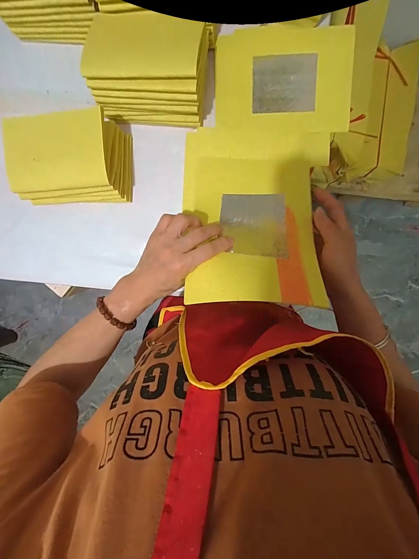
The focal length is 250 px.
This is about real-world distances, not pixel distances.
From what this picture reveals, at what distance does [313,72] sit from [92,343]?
0.541 meters

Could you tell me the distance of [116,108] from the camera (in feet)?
1.289

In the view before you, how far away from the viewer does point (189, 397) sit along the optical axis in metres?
0.180

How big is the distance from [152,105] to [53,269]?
36.1 centimetres

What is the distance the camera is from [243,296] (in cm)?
26.4

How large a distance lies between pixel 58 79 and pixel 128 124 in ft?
0.483

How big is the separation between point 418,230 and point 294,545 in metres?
1.614

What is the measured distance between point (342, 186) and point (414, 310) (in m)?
0.792

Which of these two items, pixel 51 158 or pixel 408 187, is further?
pixel 408 187

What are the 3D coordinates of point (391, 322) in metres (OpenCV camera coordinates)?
(1.009, 0.237, 1.378)

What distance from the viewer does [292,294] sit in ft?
0.865

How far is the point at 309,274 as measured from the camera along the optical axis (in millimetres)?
285

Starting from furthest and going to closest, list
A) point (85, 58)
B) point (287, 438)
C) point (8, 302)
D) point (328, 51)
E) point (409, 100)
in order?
point (8, 302)
point (409, 100)
point (328, 51)
point (85, 58)
point (287, 438)

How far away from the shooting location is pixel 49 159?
1.239 ft

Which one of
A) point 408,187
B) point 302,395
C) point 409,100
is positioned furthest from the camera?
point 408,187

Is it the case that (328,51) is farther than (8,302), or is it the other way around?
(8,302)

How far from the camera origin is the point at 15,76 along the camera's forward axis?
0.448 m

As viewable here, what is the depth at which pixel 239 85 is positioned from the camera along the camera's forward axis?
42.5 centimetres

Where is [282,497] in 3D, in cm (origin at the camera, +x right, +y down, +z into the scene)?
(3.8, 11.4, 13.0)

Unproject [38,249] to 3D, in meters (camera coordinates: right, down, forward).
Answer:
(-0.340, -0.060, 0.496)

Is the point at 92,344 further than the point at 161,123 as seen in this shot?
No

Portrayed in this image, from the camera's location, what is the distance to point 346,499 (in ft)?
0.448

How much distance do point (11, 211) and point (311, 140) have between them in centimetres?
56.5
